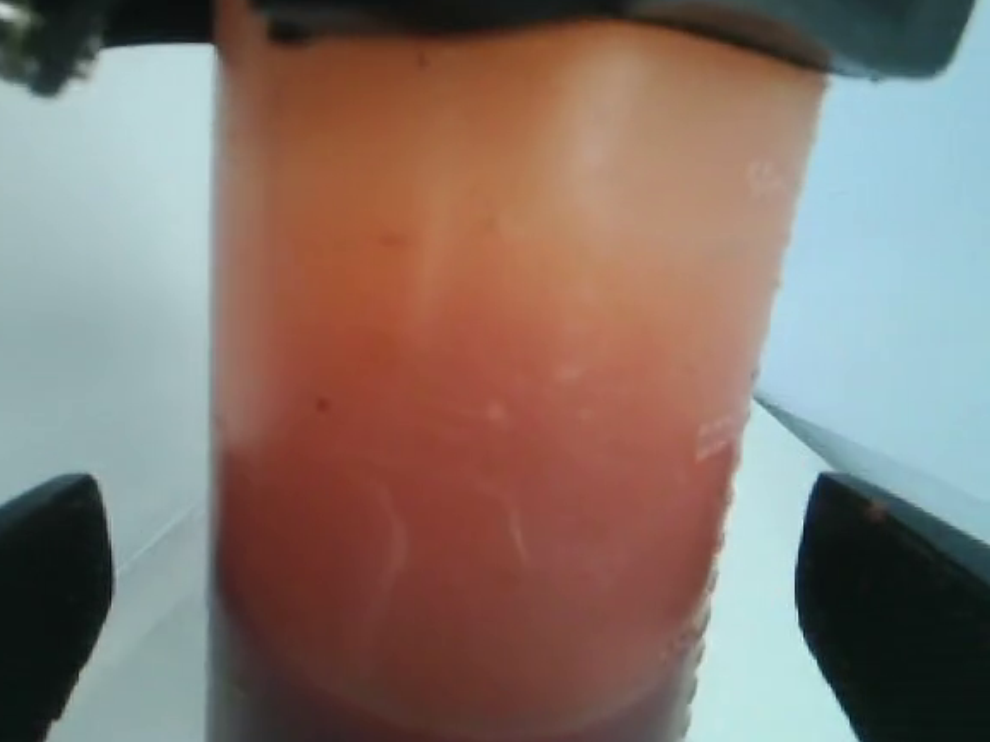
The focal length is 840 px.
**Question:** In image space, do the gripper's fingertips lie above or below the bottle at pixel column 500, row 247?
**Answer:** below

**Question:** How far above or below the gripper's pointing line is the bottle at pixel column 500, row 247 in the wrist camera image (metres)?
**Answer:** up: 0.055

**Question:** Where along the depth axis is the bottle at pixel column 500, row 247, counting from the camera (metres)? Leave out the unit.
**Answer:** 0.075

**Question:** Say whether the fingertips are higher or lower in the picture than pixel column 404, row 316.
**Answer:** lower

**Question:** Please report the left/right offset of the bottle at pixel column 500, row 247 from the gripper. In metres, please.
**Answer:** right: 0.004

